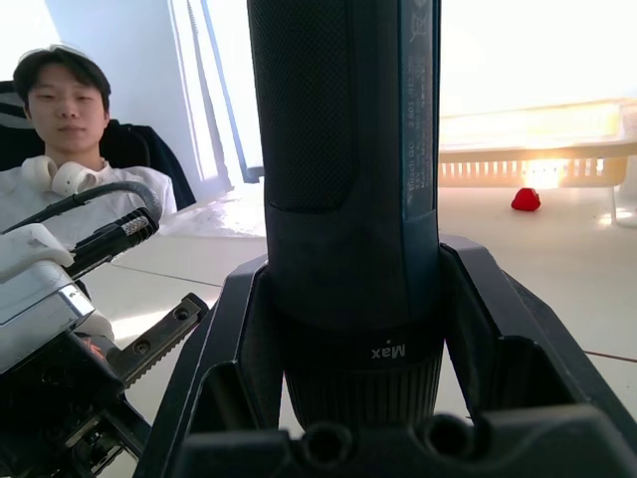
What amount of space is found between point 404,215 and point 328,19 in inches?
1.35

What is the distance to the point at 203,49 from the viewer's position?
963mm

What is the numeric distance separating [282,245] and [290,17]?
0.040 m

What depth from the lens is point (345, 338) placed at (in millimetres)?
76

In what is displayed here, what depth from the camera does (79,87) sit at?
0.849 m

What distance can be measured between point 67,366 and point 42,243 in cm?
4.2

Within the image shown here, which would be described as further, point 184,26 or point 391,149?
point 184,26

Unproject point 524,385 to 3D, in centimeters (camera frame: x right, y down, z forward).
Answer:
(3.2, 2.3, 6.1)

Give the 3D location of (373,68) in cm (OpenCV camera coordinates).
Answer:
(0.9, -2.7, 6.2)

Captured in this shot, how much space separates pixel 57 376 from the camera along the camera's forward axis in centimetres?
12.7

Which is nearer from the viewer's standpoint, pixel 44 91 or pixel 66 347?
pixel 66 347

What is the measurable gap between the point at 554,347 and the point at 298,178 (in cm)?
5.0

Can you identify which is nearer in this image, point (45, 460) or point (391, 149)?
point (391, 149)

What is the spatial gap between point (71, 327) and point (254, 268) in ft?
0.222

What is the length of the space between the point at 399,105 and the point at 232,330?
0.048 m

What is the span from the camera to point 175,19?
3.075ft

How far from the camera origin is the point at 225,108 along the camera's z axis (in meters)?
0.988

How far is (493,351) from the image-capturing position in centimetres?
6.1

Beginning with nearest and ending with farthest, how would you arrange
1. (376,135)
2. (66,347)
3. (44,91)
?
(376,135)
(66,347)
(44,91)

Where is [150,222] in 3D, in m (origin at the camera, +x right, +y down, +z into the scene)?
(-0.068, -0.007, 0.159)

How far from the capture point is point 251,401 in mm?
65

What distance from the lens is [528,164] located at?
44.4 cm

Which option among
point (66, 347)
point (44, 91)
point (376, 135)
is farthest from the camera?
point (44, 91)
